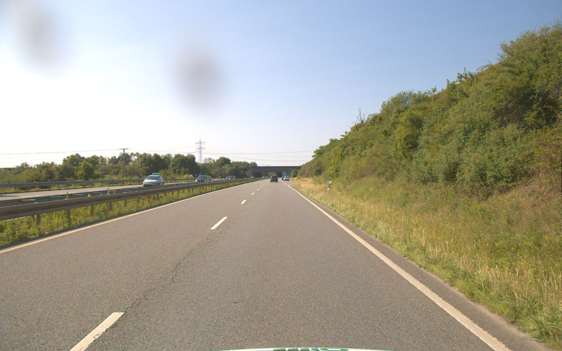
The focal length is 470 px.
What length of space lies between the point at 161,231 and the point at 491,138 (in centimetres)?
1123

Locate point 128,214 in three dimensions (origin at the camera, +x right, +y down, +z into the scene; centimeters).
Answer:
(-602, 153, 1815)

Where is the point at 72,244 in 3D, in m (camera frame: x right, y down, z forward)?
(-4.60, 1.49, 10.19)

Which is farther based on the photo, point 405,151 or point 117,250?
point 405,151

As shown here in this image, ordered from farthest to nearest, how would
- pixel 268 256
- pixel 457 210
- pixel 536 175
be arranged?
pixel 457 210 → pixel 536 175 → pixel 268 256

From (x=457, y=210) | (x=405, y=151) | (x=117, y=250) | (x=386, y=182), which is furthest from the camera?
(x=386, y=182)

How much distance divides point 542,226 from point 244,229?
24.2 ft

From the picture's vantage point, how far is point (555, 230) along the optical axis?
33.0 ft

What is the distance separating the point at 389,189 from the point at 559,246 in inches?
635

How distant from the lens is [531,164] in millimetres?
13875

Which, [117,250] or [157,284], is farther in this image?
[117,250]

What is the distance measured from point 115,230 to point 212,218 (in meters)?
3.92

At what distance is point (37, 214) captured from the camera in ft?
41.7

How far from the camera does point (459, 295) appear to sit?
19.7ft

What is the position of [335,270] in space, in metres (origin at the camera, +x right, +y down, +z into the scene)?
(0.81, 1.51, 7.68)

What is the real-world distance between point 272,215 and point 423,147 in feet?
34.5

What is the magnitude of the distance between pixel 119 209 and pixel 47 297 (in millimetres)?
14118

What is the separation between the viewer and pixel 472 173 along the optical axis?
16163 mm

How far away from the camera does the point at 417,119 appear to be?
2651cm

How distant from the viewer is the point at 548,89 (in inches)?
583

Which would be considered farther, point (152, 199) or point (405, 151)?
point (152, 199)

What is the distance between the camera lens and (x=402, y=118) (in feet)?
94.5

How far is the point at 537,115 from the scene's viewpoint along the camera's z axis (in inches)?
618
